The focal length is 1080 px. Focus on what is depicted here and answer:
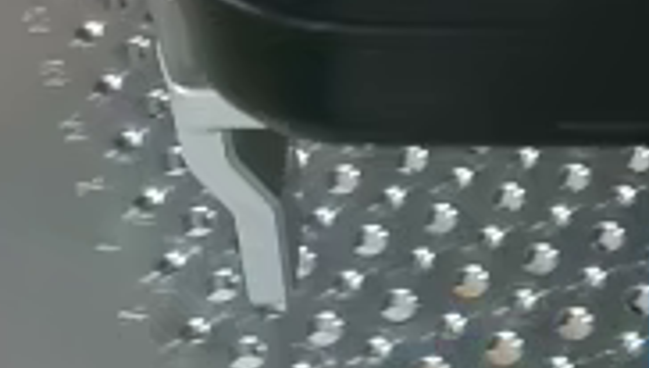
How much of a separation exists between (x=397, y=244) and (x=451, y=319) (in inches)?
0.98

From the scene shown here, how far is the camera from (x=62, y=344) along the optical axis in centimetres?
26.6

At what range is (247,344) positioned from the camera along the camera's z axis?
26.6cm

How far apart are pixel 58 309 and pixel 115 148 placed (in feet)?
0.160

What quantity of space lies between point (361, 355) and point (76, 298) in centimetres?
7.2

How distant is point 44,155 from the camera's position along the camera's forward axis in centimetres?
29.5

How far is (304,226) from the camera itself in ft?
0.931

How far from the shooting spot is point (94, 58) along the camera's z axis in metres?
0.313

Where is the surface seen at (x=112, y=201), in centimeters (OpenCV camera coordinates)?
(-5.5, 0.5, 28.8)

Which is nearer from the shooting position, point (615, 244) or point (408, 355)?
point (408, 355)

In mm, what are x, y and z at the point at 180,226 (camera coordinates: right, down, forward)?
(-37, 11, 284)

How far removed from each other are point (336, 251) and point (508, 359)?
5.2 cm

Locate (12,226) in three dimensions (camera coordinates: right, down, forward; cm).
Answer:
(-7.9, 1.1, 28.4)

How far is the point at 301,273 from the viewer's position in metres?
0.275

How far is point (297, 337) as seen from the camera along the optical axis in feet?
0.874

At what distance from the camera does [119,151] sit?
29.7 centimetres

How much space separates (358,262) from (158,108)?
75 mm

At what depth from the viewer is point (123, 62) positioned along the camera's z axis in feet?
1.026

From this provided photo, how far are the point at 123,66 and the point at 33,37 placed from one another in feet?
0.090
